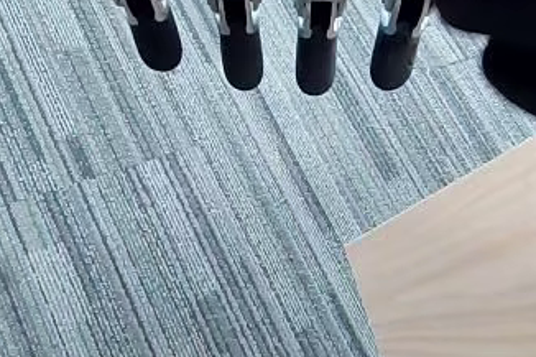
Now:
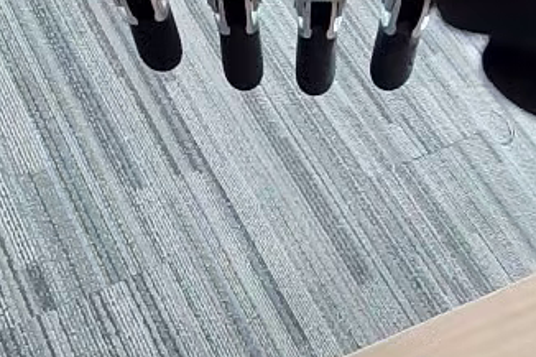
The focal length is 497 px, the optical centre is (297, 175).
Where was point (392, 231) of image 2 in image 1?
[422, 132]
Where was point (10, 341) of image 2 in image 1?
[54, 202]
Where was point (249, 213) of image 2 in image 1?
[279, 104]
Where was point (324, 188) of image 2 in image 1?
[355, 86]
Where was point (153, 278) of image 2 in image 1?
[186, 159]
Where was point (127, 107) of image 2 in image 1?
out of view
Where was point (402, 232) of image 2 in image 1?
[432, 135]
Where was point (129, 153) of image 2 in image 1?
hidden
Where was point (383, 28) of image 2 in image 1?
on the gripper
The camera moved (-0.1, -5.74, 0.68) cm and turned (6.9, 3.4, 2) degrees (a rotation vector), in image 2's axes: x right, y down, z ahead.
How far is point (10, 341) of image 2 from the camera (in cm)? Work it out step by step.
Same point in image 1: (54, 202)
Lens distortion: small
Without the rotation = (54, 202) rotated by (-6.9, -3.4, -2) degrees = (14, 274)
Disparity in y = 274 - 341 = -67 px
Pixels from centre = 274 - 175 = 99 px
Depth = (focal length * move down - pixels from centre * move ahead) / disparity = (497 * (-5.74) - 99 * 0.68) / (-67) = (-2852.78 - 67.32) / (-67) = -2920.1 / (-67) = 43.6 cm
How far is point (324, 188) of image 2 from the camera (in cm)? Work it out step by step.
Same point in image 1: (355, 86)
Lens distortion: small
Without the rotation = (355, 86) rotated by (-6.9, -3.4, -2) degrees = (323, 146)
Disparity in y = 146 - 188 = -42 px
Pixels from centre = 146 - 175 = -29 px
Depth = (focal length * move down - pixels from centre * move ahead) / disparity = (497 * (-5.74) - (-29) * 0.68) / (-42) = (-2852.78 - (-19.72)) / (-42) = -2833.06 / (-42) = 67.5 cm
